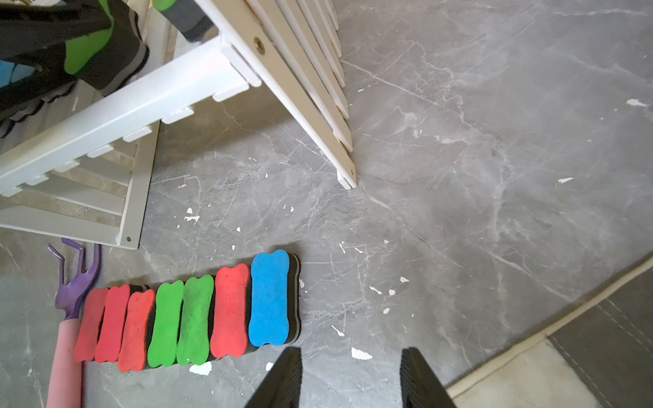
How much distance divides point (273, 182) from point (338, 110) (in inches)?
3.92

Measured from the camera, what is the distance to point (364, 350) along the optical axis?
191 mm

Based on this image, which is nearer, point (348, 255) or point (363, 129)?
point (348, 255)

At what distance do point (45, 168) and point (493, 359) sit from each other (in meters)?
0.30

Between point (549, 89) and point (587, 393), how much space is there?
0.642ft

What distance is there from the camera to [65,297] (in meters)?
0.36

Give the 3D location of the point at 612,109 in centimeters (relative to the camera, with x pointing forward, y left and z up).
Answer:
(17.1, -20.5, 6.3)

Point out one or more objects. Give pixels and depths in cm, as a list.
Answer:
- fork [73, 301]: 34.3 cm
- floor [489, 141]: 20.0 cm

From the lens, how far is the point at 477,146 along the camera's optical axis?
0.666 feet

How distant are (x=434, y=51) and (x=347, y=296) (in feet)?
0.75

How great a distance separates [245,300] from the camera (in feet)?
0.74

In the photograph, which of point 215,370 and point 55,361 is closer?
point 215,370

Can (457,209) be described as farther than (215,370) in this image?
No

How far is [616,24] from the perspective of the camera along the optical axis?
18.7 centimetres

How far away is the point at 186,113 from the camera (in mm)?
139

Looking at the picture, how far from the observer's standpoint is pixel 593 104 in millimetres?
177

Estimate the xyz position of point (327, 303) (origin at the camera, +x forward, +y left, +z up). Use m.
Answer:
(0.215, -0.002, -0.078)

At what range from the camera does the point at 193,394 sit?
0.24 m
